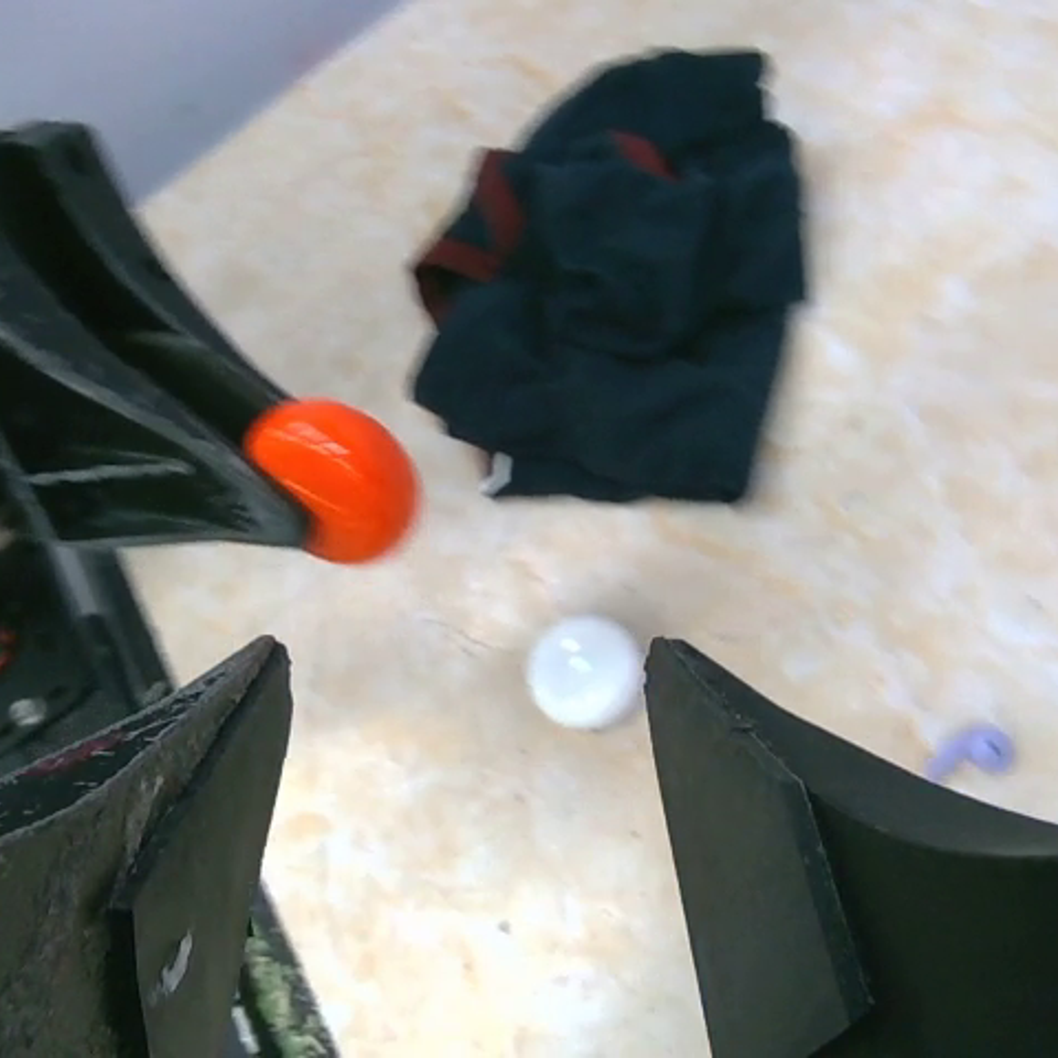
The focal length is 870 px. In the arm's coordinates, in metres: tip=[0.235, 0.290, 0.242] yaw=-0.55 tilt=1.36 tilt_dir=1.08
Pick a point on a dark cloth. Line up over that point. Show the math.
Dark cloth: pixel (611, 287)
Spot straight below the gripper: (648, 841)
Offset right in the picture ≈ 0.012 m, ignoring height (the point only appears left of the landing spot because of the viewpoint)
Offset up in the picture ≈ 0.220 m
Picture right, in the arm's axes = (cos(yaw), sin(yaw)) = (cos(-0.55), sin(-0.55)) = (0.853, -0.523)
Picture up, in the arm's axes = (-sin(yaw), cos(yaw)) = (0.523, 0.853)
Move = offset right × picture right + offset up × picture up = 0.012 × (0.853, -0.523) + 0.220 × (0.523, 0.853) = (0.125, 0.181) m
Target = tip + move = (0.235, 0.290) + (0.125, 0.181) = (0.360, 0.471) m
Distance to move = √(0.125² + 0.181²) = 0.220 m
Lined up already (within 0.02 m)? 0.220 ≥ 0.02, so no
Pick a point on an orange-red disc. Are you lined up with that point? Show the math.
Orange-red disc: pixel (322, 450)
Spot straight below the gripper: (648, 841)
Offset right in the picture ≈ -0.051 m
Offset up in the picture ≈ 0.070 m
Picture right, in the arm's axes = (cos(yaw), sin(yaw)) = (cos(-0.55), sin(-0.55)) = (0.853, -0.523)
Picture up, in the arm's axes = (-sin(yaw), cos(yaw)) = (0.523, 0.853)
Move = offset right × picture right + offset up × picture up = -0.051 × (0.853, -0.523) + 0.070 × (0.523, 0.853) = (-0.007, 0.086) m
Target = tip + move = (0.235, 0.290) + (-0.007, 0.086) = (0.228, 0.376) m
Distance to move = √((-0.007)² + 0.086²) = 0.086 m
Lined up (within 0.02 m)? 0.086 ≥ 0.02, so no
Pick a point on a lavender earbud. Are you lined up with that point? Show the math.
Lavender earbud: pixel (984, 748)
Spot straight below the gripper: (648, 841)
Offset right in the picture ≈ 0.126 m
Offset up in the picture ≈ 0.024 m
Picture right, in the arm's axes = (cos(yaw), sin(yaw)) = (cos(-0.55), sin(-0.55)) = (0.853, -0.523)
Picture up, in the arm's axes = (-sin(yaw), cos(yaw)) = (0.523, 0.853)
Move = offset right × picture right + offset up × picture up = 0.126 × (0.853, -0.523) + 0.024 × (0.523, 0.853) = (0.120, -0.045) m
Target = tip + move = (0.235, 0.290) + (0.120, -0.045) = (0.355, 0.245) m
Distance to move = √(0.120² + (-0.045)²) = 0.128 m
Lined up (within 0.02 m)? 0.128 ≥ 0.02, so no
